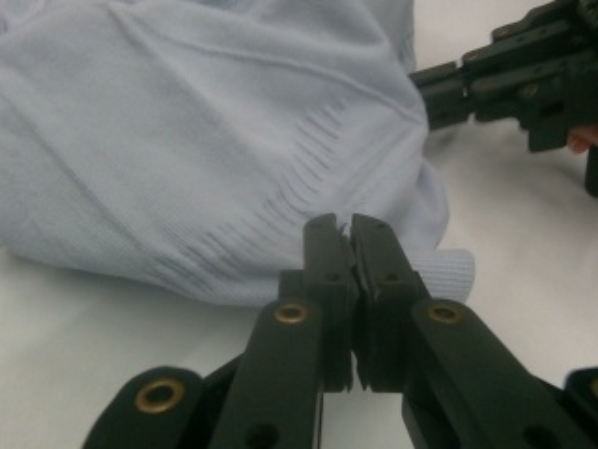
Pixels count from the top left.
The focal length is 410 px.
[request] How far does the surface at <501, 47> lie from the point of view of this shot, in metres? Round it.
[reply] 0.21 metres.
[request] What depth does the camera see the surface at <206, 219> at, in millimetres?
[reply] 117 millimetres.
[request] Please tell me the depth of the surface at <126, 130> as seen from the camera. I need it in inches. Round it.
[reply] 5 inches.
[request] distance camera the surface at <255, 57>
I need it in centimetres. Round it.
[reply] 14 centimetres.
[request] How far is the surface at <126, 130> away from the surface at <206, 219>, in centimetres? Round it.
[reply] 4 centimetres.
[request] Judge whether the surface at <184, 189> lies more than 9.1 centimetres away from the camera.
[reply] Yes.
